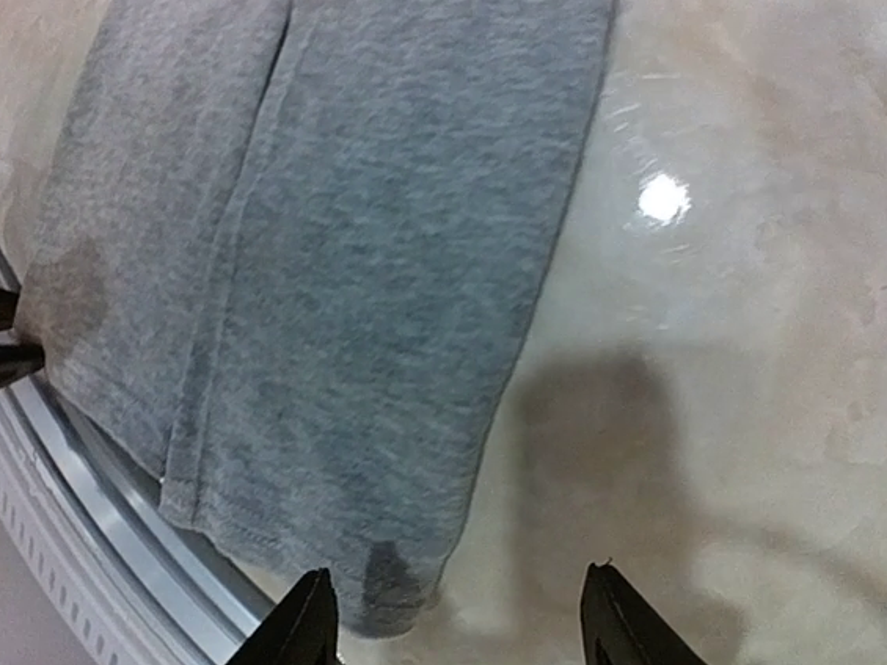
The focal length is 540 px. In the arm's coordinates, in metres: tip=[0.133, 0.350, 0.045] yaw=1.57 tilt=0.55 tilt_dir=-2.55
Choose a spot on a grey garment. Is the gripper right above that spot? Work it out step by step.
Grey garment: at (310, 188)
Going straight down, the gripper lands at: (505, 532)
Gap right in the picture ≈ -0.053 m
Gap up in the picture ≈ 0.092 m
Picture right, in the arm's axes = (cos(yaw), sin(yaw)) = (cos(1.57), sin(1.57)) = (0.001, 1.000)
Picture up, in the arm's axes = (-sin(yaw), cos(yaw)) = (-1.000, 0.001)
Move = gap right * picture right + gap up * picture up = -0.053 * (0.001, 1.000) + 0.092 * (-1.000, 0.001) = (-0.092, -0.053) m
New position = tip + move = (0.133, 0.350) + (-0.092, -0.053) = (0.041, 0.297) m
Distance to move = sqrt((-0.092)^2 + (-0.053)^2) = 0.106 m
Lined up (within 0.02 m)? 0.106 >= 0.02, so no
